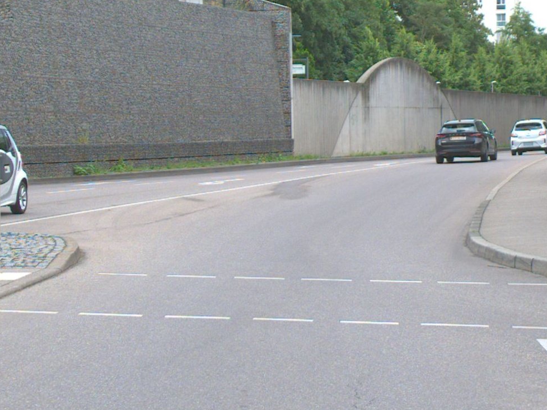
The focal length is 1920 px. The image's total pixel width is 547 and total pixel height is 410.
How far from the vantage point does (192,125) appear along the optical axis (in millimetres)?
64624

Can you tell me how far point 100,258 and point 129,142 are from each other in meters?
37.4

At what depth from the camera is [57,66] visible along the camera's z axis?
2142 inches

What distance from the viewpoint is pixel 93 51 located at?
5728 centimetres

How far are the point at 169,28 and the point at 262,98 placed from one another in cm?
879

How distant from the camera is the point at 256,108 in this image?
233ft

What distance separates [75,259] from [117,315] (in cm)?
495

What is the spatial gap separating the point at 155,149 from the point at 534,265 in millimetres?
40028

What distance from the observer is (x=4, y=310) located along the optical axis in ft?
51.1

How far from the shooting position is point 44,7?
2135 inches

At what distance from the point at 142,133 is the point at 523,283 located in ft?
137

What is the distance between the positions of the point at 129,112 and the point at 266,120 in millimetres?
13203

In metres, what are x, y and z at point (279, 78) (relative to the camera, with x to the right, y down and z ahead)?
(0.24, -4.86, 74.04)

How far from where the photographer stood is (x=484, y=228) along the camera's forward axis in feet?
93.0

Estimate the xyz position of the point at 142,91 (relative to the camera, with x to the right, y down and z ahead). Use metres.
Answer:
(-4.14, -3.58, 60.64)

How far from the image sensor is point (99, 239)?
24312 millimetres

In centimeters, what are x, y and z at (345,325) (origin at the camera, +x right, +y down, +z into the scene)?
(56, 94, 1505)

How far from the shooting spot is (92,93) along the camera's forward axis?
5680 cm
